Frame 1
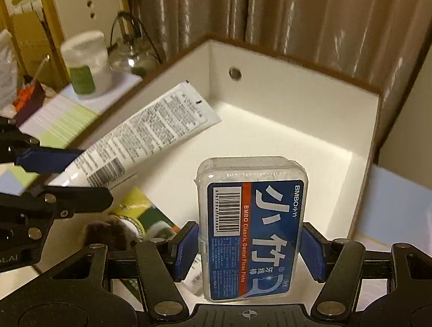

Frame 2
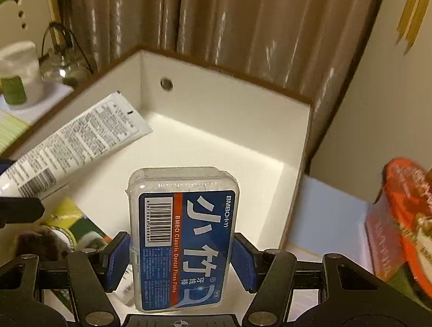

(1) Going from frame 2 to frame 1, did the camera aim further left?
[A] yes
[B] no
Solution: [A] yes
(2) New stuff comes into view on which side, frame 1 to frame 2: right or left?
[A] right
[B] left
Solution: [A] right
